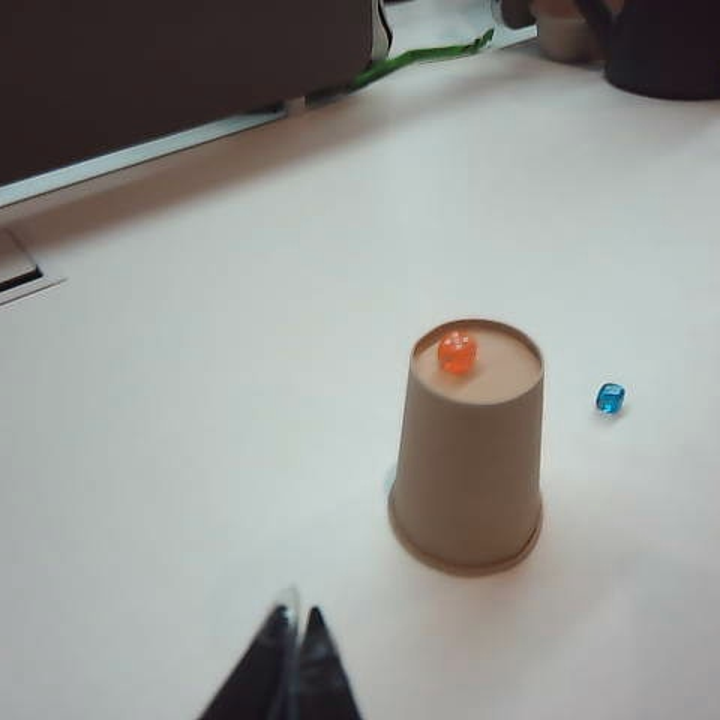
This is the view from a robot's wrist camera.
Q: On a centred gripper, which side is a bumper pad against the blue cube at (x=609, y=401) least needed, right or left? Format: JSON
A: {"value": "left"}
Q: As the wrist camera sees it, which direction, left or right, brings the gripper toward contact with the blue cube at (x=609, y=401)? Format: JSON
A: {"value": "right"}
